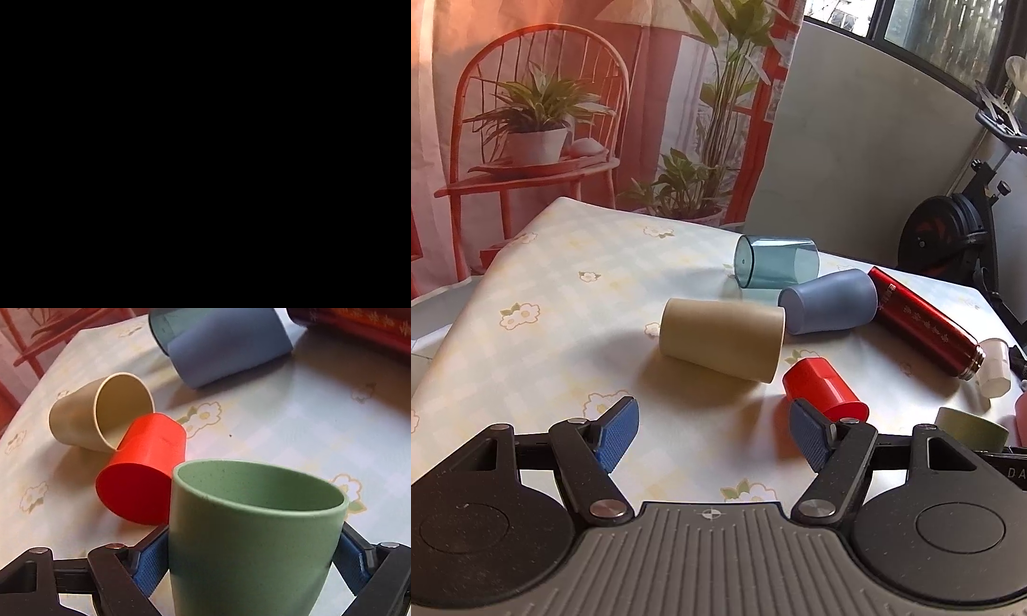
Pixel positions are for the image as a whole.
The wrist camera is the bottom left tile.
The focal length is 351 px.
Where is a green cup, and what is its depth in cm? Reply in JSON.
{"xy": [249, 540], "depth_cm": 9.4}
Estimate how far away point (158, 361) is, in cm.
41.5
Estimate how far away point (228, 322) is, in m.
0.298
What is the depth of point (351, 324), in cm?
28.2
